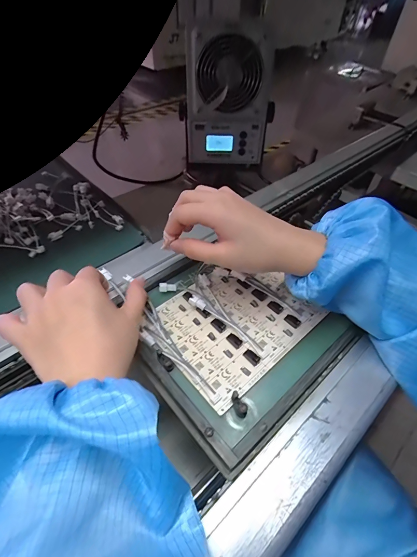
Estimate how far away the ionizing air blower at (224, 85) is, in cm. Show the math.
Opposite edges: (229, 21), (229, 164)
Actual size: about 26.9 cm
Apparent size = 164 - 21 = 143 px
Focal length: about 290 px
Depth = focal length * actual size / apparent size = 290 * 26.9 / 143 = 54.6 cm
